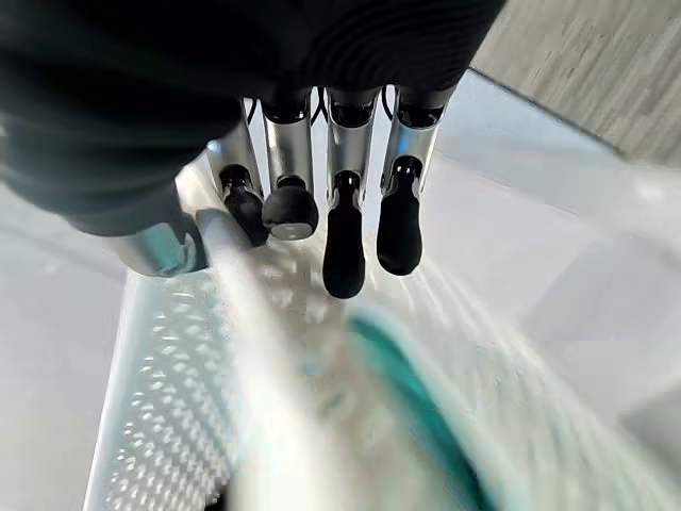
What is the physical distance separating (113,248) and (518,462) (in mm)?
198

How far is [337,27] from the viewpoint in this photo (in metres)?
0.062

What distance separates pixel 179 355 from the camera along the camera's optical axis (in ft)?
0.667

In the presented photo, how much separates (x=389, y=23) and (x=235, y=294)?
13.4 cm

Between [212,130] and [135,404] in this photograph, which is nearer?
[212,130]

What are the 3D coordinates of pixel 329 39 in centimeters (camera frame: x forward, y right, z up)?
(6.3, 0.1, 4.3)

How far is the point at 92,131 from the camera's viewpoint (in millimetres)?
49

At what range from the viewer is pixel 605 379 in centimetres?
19.7

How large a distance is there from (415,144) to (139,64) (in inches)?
3.77

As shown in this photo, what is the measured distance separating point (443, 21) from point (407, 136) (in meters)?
0.054

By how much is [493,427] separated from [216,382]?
0.492 ft

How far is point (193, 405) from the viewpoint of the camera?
0.192 meters

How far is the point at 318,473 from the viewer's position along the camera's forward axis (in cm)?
14.7

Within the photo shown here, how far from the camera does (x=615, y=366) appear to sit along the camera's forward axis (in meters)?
0.196

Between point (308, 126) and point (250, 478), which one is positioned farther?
point (250, 478)

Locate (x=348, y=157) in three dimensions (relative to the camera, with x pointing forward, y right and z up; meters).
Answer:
(0.123, 0.009, 0.042)

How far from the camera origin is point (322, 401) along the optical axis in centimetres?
17.0

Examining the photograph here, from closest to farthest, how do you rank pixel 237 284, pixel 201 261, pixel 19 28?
pixel 19 28, pixel 201 261, pixel 237 284

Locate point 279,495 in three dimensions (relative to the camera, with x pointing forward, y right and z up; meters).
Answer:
(0.147, -0.019, -0.099)

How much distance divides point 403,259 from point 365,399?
106mm

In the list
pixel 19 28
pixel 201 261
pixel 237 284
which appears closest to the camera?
pixel 19 28

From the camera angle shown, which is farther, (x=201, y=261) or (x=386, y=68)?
(x=201, y=261)

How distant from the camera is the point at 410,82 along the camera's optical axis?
0.254 ft
